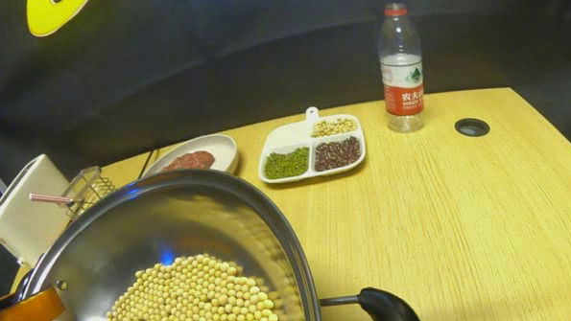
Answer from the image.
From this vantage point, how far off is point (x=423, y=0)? 17.3 in
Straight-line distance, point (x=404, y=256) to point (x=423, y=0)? 19.0 in
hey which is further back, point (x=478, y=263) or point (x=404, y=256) point (x=404, y=256)
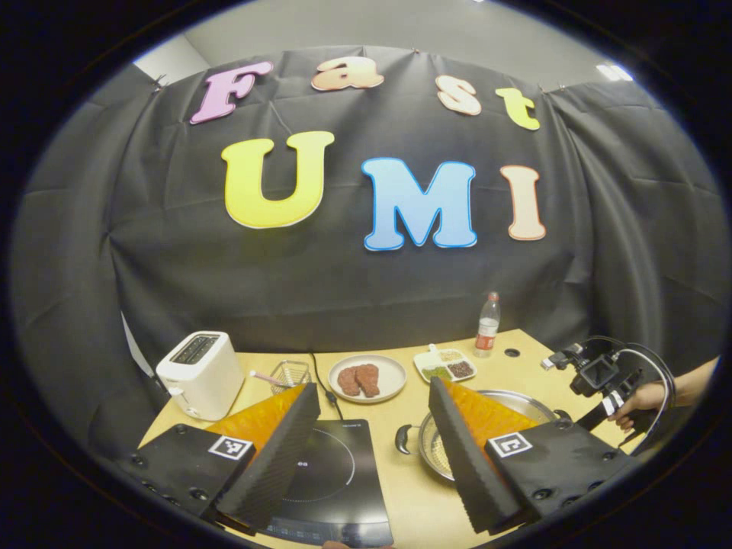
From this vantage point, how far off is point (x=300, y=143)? 24.6 in
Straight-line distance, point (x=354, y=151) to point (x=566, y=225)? 35.6 in
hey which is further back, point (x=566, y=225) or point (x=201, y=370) point (x=566, y=225)
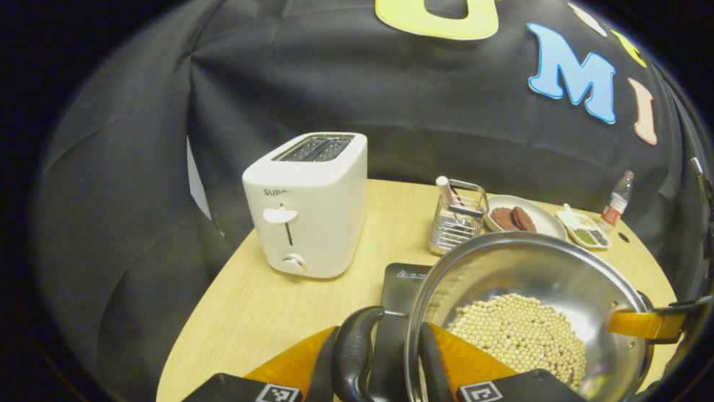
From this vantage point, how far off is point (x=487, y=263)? 8.1 in
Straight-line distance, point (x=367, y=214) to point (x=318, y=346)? 15.7 in
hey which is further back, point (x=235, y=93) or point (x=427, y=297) point (x=235, y=93)
